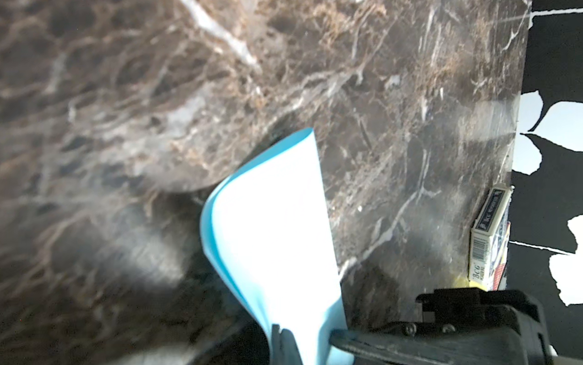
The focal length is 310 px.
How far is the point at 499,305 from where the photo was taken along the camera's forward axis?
0.143 meters

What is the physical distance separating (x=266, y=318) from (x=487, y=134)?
12.87 inches

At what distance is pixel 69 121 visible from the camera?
0.052 m

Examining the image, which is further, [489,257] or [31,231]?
[489,257]

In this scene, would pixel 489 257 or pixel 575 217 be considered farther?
pixel 575 217

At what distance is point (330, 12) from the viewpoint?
103mm

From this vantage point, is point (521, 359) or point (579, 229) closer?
point (521, 359)

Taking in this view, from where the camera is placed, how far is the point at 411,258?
0.680ft

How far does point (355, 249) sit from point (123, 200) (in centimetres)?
10.7

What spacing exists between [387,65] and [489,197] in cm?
30.9

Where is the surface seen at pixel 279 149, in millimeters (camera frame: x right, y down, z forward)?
(-4, -10, 94)

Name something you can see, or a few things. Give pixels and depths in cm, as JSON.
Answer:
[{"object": "sheet", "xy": [270, 235], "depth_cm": 9.8}]

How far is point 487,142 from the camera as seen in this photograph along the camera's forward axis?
1.102 ft

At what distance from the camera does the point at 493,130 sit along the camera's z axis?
35.4 centimetres

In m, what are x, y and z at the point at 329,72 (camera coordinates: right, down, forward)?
(0.013, -0.037, 0.108)

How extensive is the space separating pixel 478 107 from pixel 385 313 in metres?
0.200

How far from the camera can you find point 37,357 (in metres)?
0.055

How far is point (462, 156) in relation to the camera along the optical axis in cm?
26.7
